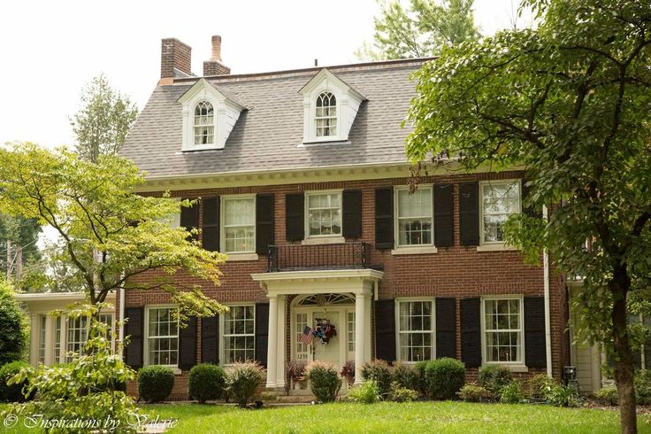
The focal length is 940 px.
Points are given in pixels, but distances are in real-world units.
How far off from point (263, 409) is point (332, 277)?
13.3 ft

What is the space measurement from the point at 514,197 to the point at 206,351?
8847 mm

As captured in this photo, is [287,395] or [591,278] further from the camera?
[287,395]

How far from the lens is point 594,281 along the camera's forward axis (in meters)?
13.6

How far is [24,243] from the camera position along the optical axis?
6078 cm

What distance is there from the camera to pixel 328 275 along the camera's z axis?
75.5ft

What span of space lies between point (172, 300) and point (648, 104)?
12.0 meters

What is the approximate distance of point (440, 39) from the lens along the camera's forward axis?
38.0 metres

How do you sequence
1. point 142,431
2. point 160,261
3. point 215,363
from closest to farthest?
point 142,431 → point 160,261 → point 215,363

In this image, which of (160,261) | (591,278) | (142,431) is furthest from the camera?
(160,261)

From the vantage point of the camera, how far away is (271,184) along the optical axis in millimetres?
24875

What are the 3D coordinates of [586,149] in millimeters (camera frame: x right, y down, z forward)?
(3858, -999, 13898)

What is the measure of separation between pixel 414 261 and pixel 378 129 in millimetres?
3778

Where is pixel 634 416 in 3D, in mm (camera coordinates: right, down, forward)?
(4556, 2939, 13875)

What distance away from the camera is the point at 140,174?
22.2 metres

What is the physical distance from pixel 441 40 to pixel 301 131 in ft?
46.2

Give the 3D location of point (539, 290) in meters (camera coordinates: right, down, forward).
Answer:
(5.15, 1.78, 22.72)

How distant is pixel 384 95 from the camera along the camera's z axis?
2620cm

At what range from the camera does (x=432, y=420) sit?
54.9ft

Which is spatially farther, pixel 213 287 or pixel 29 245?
pixel 29 245

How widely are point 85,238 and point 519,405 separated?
10.4 metres

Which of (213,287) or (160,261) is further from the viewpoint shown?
(213,287)

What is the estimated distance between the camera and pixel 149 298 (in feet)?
83.1
